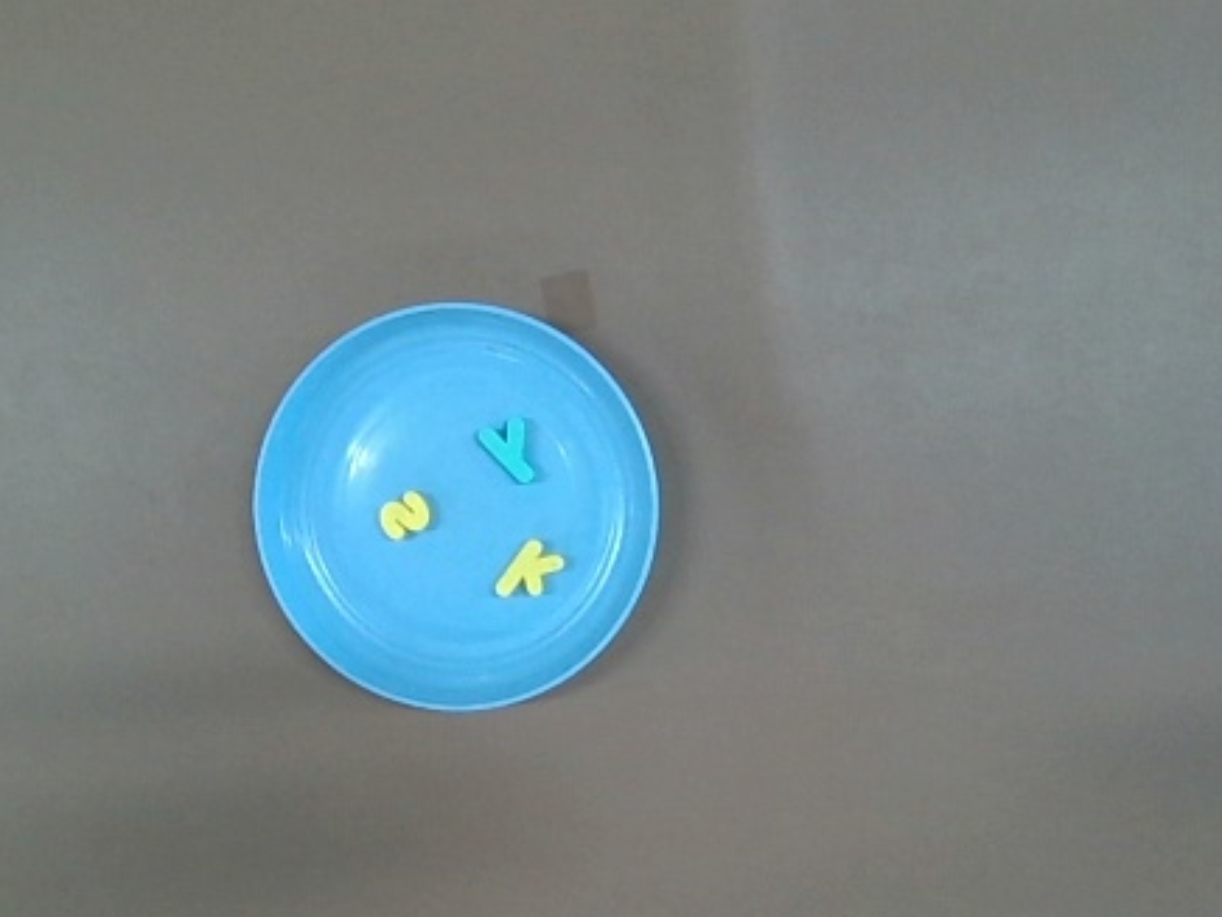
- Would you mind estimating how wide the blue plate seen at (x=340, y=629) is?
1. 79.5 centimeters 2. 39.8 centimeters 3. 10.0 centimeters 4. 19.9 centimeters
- 4. 19.9 centimeters
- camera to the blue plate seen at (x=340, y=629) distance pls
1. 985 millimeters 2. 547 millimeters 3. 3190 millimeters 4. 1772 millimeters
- 2. 547 millimeters
